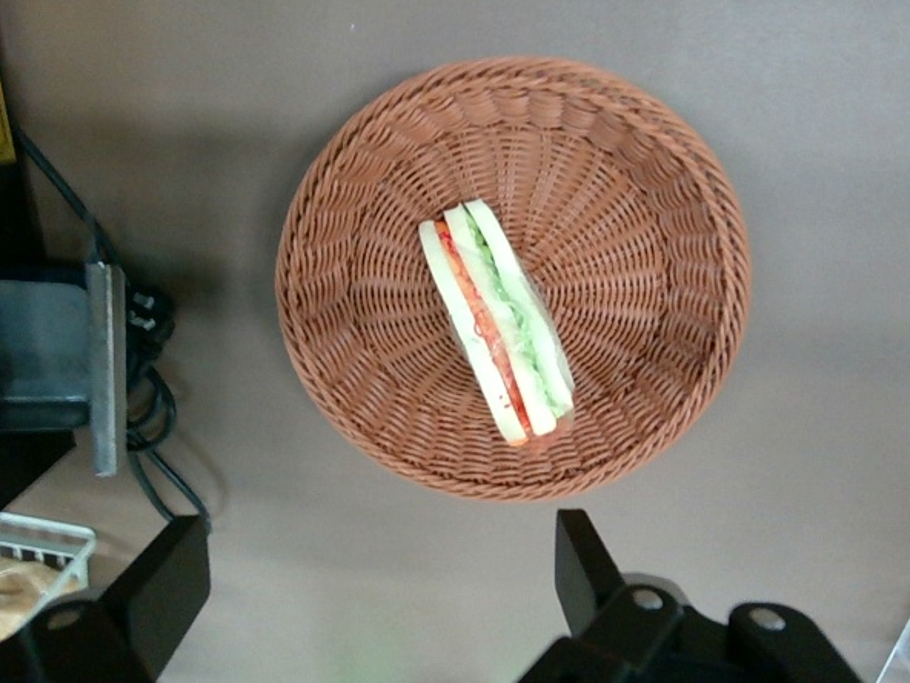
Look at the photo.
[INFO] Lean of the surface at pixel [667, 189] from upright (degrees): 28°
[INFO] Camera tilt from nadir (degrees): 25°
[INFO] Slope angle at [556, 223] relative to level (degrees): 8°
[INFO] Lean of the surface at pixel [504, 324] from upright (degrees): 39°
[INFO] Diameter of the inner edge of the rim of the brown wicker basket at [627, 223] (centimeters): 27 cm
